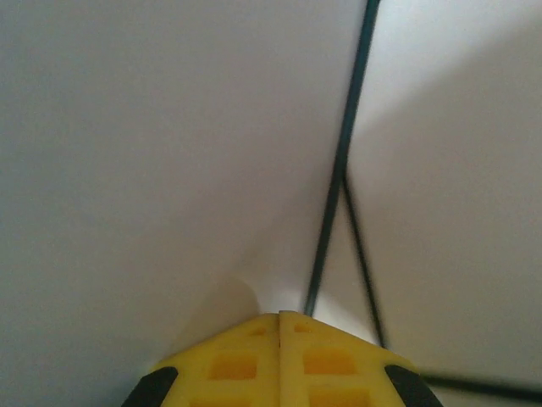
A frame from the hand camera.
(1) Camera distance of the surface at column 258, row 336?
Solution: The surface at column 258, row 336 sits about 76 mm away.
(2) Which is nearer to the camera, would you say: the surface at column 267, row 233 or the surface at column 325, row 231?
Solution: That's the surface at column 267, row 233.
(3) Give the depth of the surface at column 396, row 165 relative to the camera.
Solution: The depth is 87 mm.
